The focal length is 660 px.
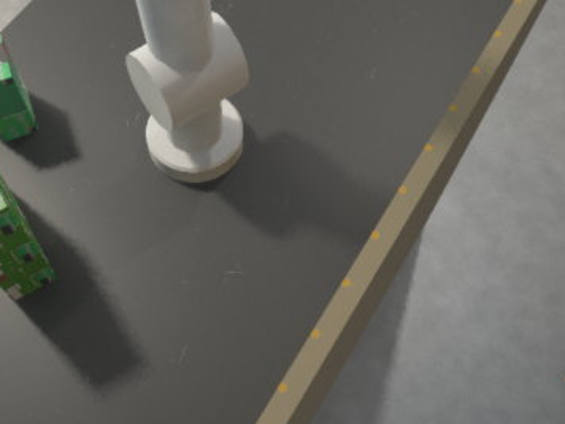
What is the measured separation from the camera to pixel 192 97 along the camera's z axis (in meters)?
0.769

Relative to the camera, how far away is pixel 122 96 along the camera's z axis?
97.6 centimetres

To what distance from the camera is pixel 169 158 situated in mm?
888

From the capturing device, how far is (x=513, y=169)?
2005 mm

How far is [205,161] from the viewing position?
0.888m

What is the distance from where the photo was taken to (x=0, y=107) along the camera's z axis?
2.855 feet

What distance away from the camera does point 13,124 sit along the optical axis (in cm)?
90.8

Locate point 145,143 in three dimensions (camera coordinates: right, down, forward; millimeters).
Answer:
(-197, -98, 938)

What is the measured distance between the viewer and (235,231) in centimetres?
88.0

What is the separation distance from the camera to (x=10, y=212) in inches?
26.41
